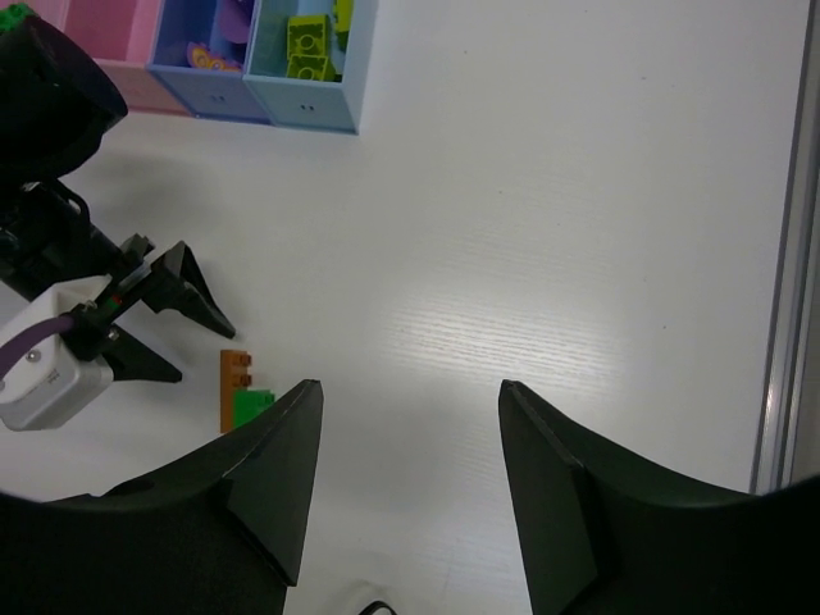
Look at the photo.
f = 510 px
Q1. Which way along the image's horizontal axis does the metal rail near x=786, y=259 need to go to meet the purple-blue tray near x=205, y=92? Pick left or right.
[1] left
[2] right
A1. 1

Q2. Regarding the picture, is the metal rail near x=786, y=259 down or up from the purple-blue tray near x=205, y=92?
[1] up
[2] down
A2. 2

